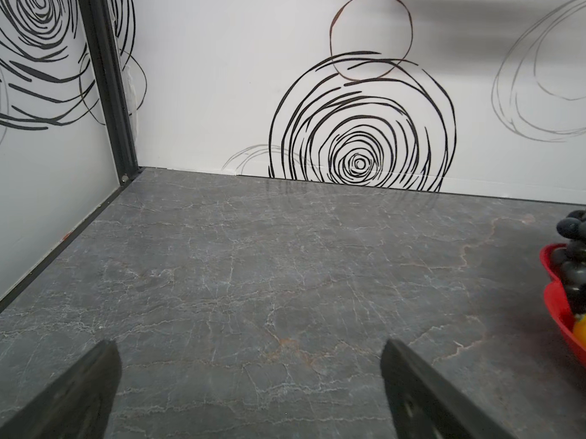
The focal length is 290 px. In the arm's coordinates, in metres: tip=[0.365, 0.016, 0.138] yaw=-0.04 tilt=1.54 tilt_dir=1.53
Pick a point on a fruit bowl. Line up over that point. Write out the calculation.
Fruit bowl: pixel (556, 306)
Where the gripper would land: below the image
Gap right in the image ~ 0.246 m
Gap up in the image ~ 0.096 m
Image right, in the arm's axes = (cos(yaw), sin(yaw)) = (cos(-0.04), sin(-0.04)) = (0.999, -0.040)
Image up, in the arm's axes = (-sin(yaw), cos(yaw)) = (0.040, 0.999)
Move = gap right * image right + gap up * image up = 0.246 * (0.999, -0.040) + 0.096 * (0.040, 0.999) = (0.250, 0.086) m
Target = tip + move = (0.365, 0.016) + (0.250, 0.086) = (0.615, 0.102) m
Length of the move = sqrt(0.250**2 + 0.086**2) = 0.264 m
Already lined up (within 0.02 m)? 0.264 >= 0.02, so no
